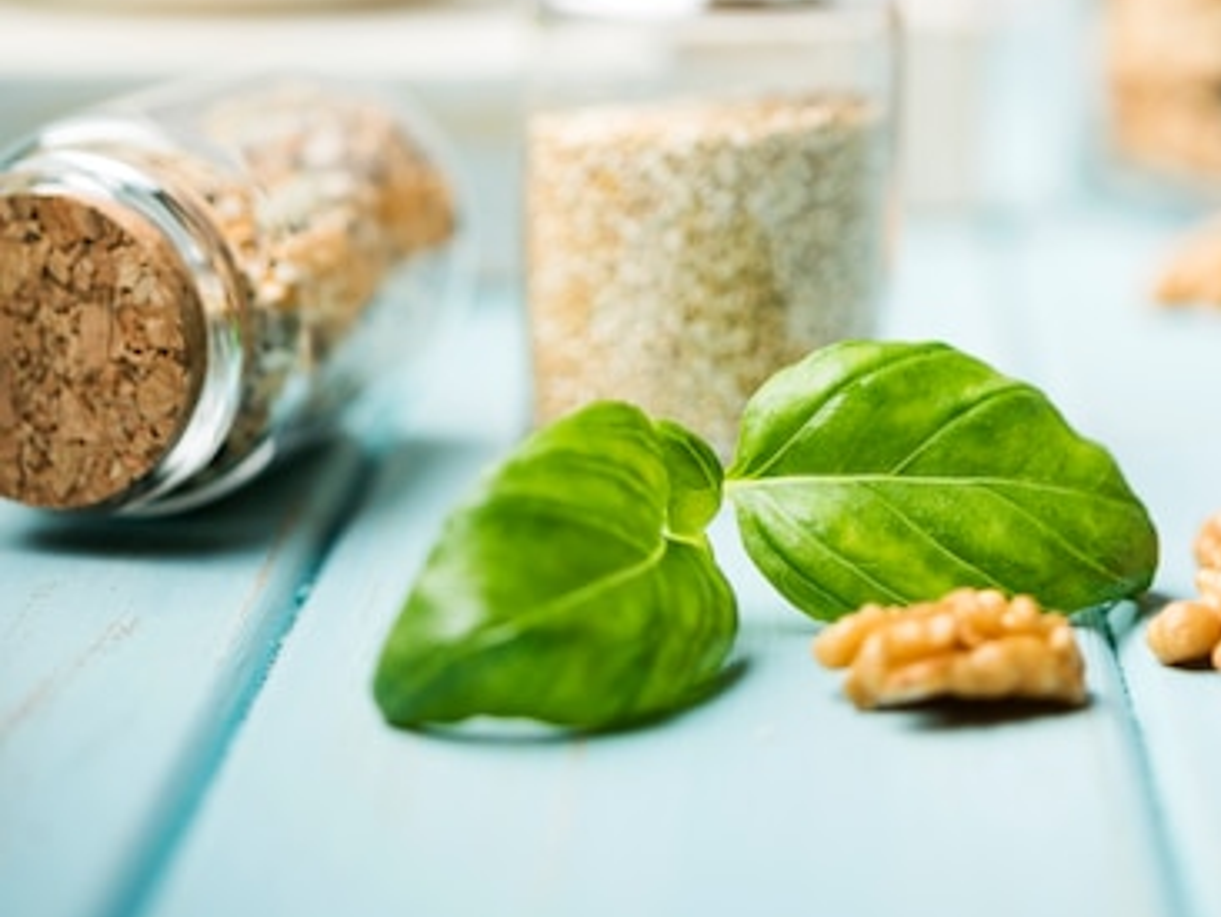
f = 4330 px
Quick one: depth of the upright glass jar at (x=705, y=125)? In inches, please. 21.6 inches
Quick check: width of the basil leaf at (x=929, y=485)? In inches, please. 1.1 inches
